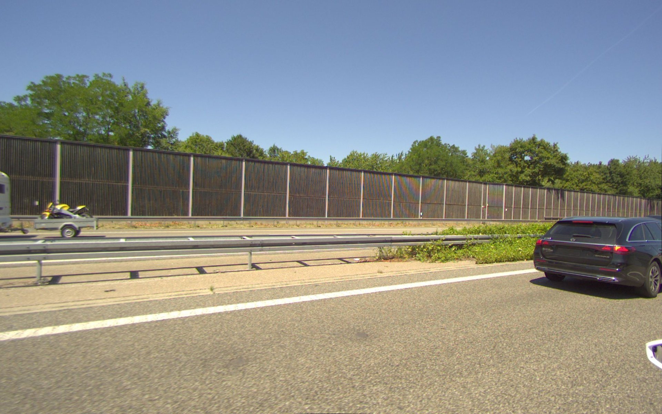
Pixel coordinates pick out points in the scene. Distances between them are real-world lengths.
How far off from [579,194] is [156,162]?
61.8 metres

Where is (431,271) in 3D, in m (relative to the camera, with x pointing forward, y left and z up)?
(8.42, -2.42, -1.47)

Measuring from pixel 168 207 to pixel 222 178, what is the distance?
4.52 metres

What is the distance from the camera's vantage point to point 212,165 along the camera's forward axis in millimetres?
26876

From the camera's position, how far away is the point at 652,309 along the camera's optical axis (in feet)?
17.6

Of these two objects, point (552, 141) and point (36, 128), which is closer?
point (36, 128)

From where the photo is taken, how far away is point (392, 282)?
276 inches

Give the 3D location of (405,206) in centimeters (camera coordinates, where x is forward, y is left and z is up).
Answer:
(3734, -794, 30)

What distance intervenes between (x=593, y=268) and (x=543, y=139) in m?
54.7

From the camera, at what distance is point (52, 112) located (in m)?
26.8

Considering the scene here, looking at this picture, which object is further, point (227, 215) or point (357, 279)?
point (227, 215)

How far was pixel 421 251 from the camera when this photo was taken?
1066 centimetres

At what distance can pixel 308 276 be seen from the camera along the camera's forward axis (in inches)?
288

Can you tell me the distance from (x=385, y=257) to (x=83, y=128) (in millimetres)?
29929

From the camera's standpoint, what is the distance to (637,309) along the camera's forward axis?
5.34m

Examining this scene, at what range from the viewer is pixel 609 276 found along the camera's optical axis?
5708 millimetres

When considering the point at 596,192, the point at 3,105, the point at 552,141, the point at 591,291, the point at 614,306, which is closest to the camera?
the point at 591,291

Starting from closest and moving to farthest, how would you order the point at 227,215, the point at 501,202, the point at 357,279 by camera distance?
the point at 357,279, the point at 227,215, the point at 501,202

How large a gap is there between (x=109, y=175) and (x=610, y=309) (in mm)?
27086

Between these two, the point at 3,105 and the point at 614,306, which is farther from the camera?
the point at 3,105

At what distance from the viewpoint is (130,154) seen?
948 inches

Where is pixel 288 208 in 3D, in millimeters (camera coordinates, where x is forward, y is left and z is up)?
(30316, 4072, 48)

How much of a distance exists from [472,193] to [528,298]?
1576 inches
